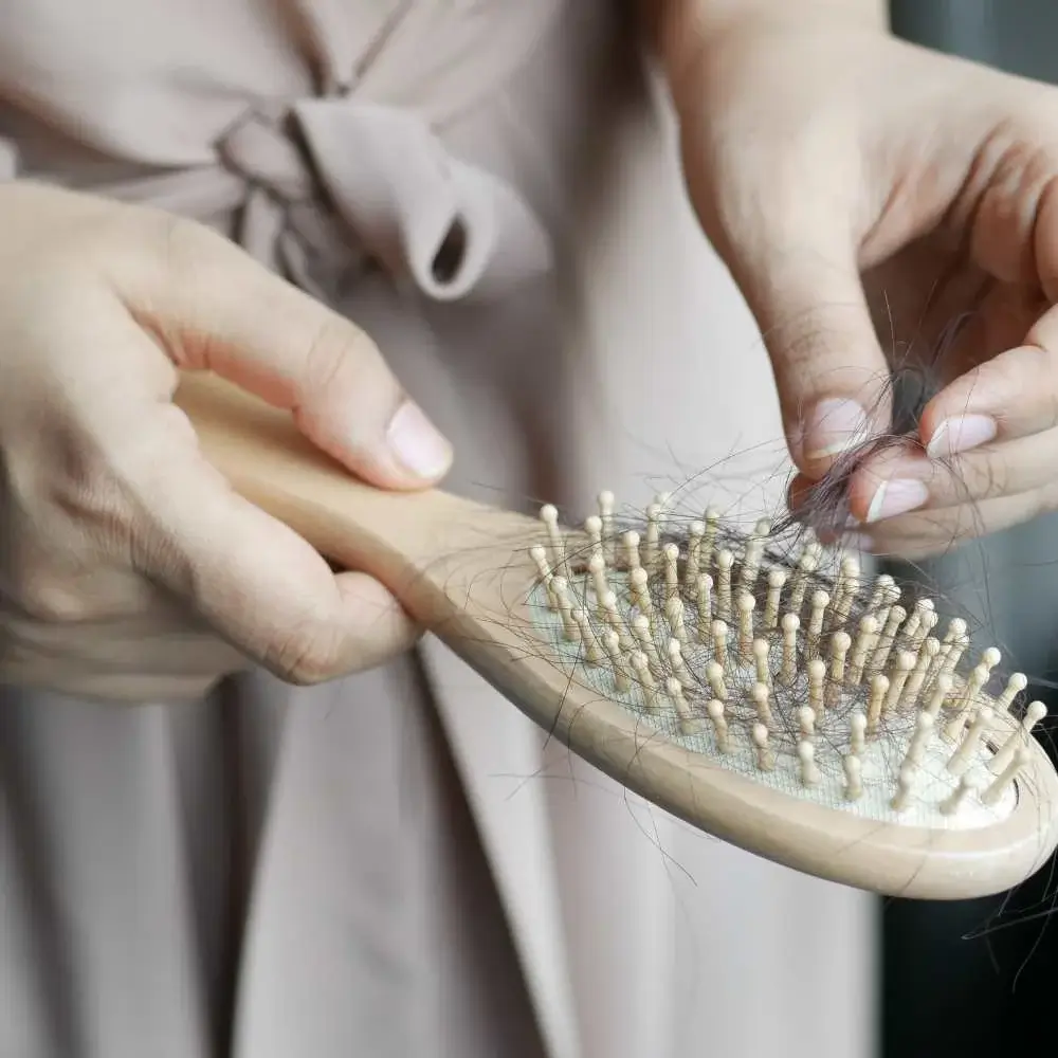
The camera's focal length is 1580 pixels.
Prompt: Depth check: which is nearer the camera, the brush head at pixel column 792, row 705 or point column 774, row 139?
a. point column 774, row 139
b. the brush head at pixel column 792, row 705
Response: b. the brush head at pixel column 792, row 705

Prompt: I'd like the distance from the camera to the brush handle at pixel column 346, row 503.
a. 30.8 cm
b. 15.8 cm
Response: a. 30.8 cm

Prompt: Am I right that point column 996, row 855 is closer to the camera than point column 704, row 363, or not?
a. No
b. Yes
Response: b. Yes

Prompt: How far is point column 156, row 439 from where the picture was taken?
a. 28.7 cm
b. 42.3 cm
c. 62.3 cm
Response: a. 28.7 cm

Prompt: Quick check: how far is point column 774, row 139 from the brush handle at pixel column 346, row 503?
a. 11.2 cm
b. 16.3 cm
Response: a. 11.2 cm

